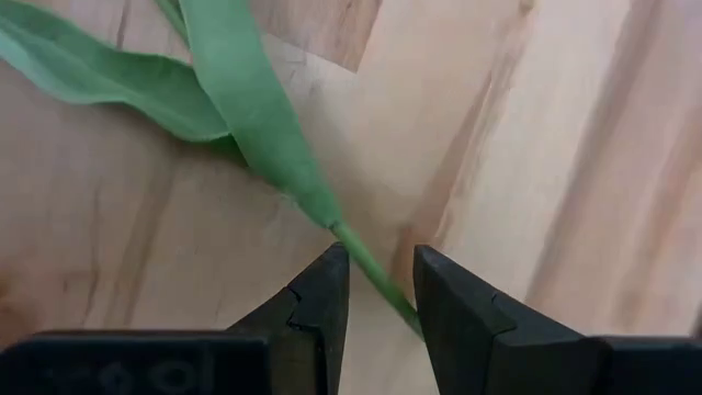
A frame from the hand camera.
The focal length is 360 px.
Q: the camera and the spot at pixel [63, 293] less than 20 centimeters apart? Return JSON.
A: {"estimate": true}
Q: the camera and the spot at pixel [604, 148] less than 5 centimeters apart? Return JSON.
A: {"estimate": false}
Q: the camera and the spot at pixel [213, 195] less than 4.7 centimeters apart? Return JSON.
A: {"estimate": false}
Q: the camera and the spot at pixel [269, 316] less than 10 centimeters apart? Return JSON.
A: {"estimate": true}
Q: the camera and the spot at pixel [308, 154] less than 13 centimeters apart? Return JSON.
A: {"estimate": true}
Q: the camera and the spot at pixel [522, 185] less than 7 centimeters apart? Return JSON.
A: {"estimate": false}
